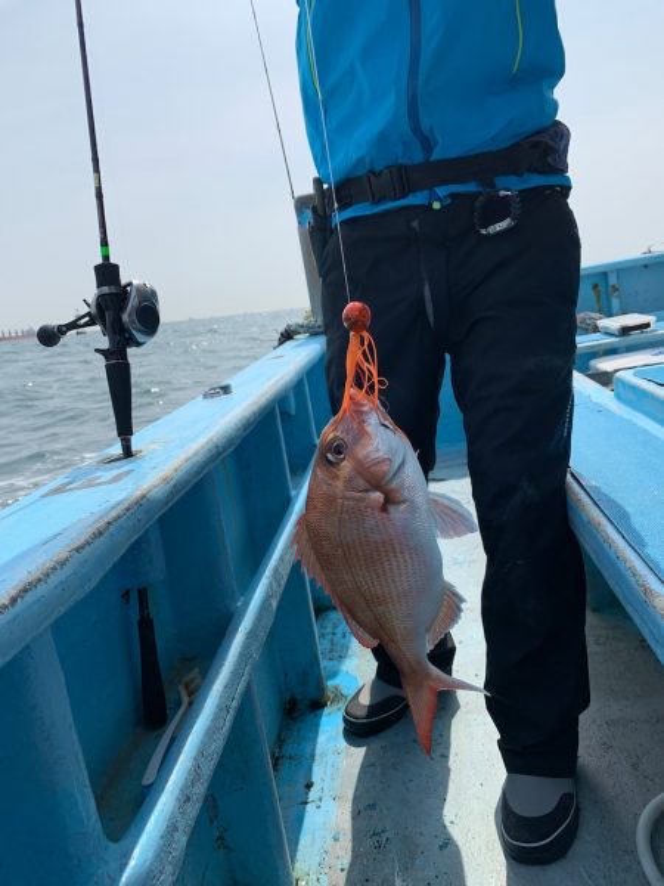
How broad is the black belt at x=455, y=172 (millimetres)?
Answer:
38 millimetres wide.
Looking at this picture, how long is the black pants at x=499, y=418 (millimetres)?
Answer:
899 millimetres.
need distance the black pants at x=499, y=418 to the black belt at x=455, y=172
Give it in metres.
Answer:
Roughly 0.388 metres in a straight line.
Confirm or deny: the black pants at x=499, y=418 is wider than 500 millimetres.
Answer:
No
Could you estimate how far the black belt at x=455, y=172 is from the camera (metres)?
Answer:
Depth: 1.680 metres.
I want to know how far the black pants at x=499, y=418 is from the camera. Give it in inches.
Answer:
About 65.4 inches from the camera.
